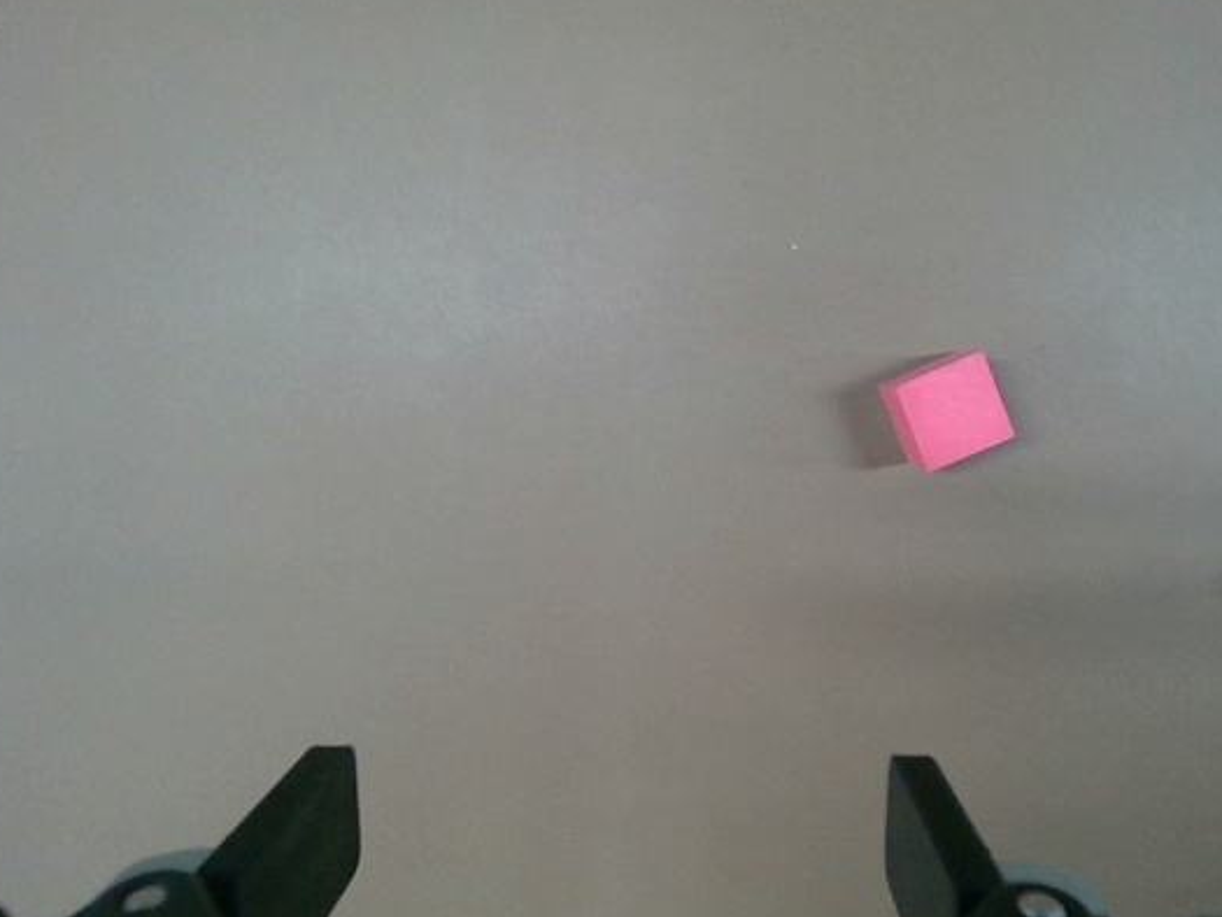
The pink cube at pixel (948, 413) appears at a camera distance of 0.57m.
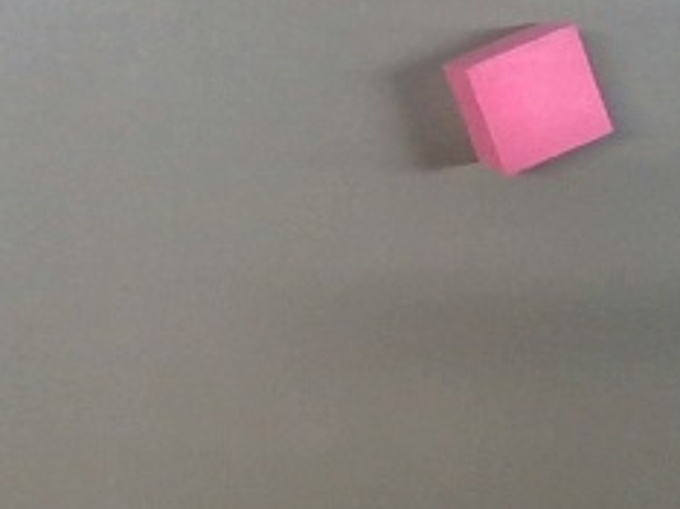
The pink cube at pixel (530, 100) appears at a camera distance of 0.57m.
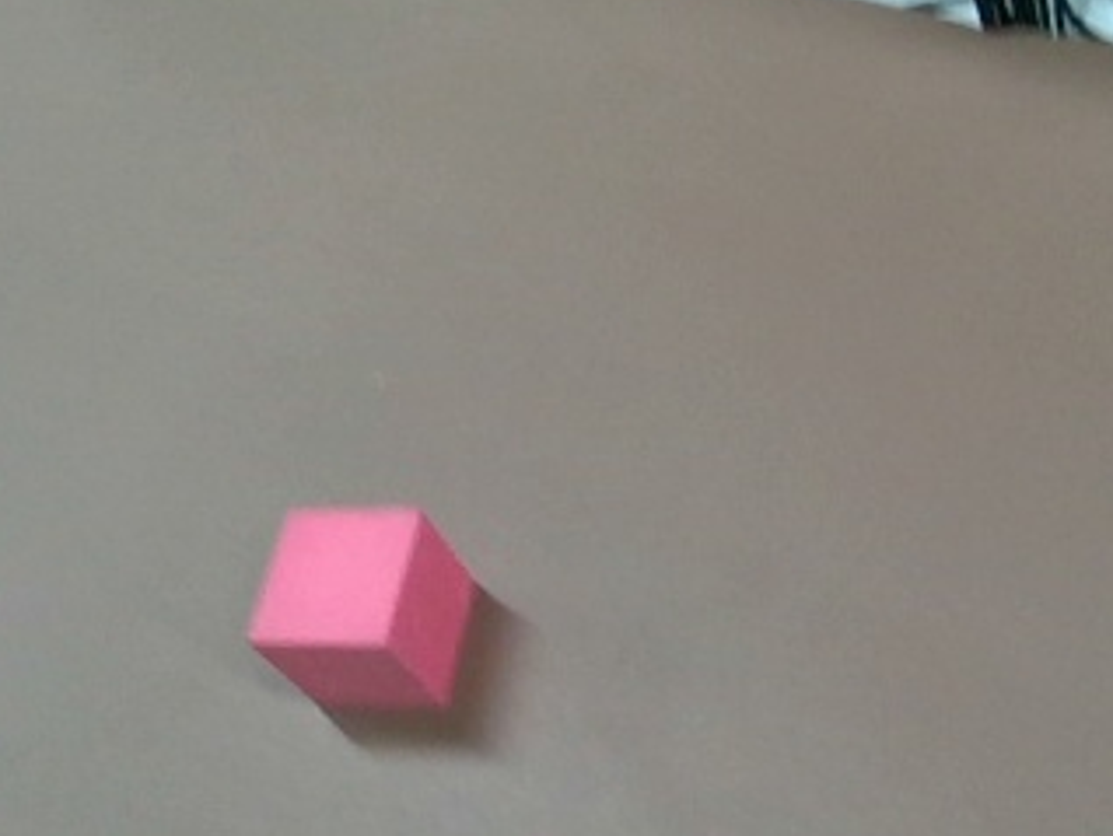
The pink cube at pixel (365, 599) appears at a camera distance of 0.51m.
